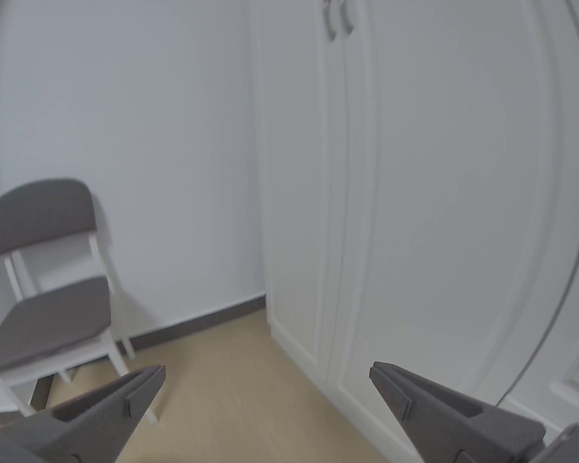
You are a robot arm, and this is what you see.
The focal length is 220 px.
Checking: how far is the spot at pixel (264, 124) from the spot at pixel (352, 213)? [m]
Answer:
0.424 m
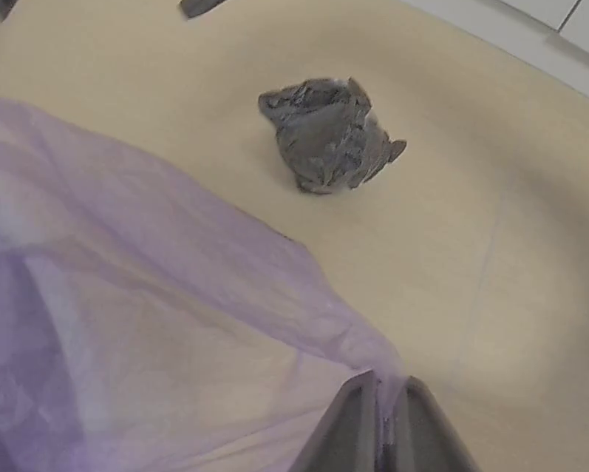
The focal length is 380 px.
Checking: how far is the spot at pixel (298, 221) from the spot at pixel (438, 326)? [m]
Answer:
0.174 m
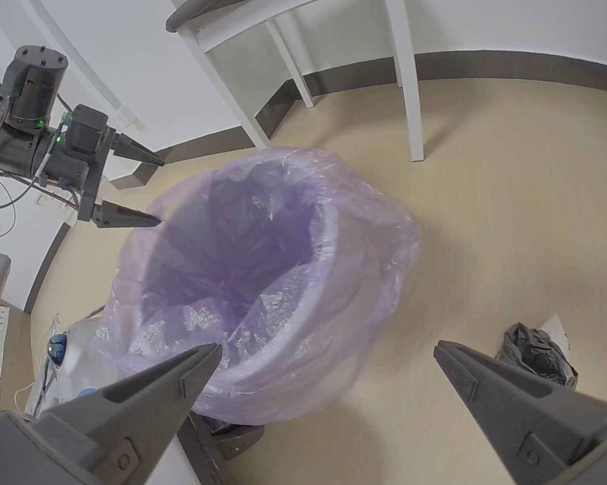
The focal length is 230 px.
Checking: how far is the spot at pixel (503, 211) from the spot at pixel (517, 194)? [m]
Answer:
0.053 m
